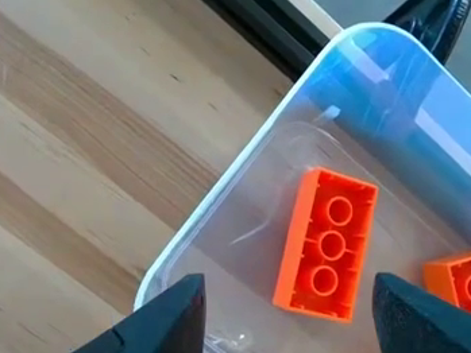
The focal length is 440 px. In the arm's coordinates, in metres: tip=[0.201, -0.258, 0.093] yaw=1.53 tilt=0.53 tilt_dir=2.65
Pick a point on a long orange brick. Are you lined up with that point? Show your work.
Long orange brick: at (325, 243)
Going straight down, the gripper lands at: (219, 278)
Gap right in the image ≈ 0.046 m
Gap up in the image ≈ 0.016 m
Image right, in the arm's axes = (cos(yaw), sin(yaw)) = (cos(1.53), sin(1.53)) = (0.041, 0.999)
Image up, in the arm's axes = (-sin(yaw), cos(yaw)) = (-0.999, 0.041)
Move = gap right × image right + gap up × image up = 0.046 × (0.041, 0.999) + 0.016 × (-0.999, 0.041) = (-0.014, 0.047) m
Goal = tip + move = (0.201, -0.258) + (-0.014, 0.047) = (0.187, -0.211) m
Length of the move = √((-0.014)² + 0.047²) = 0.049 m
Lined up (within 0.02 m)? 0.049 ≥ 0.02, so no
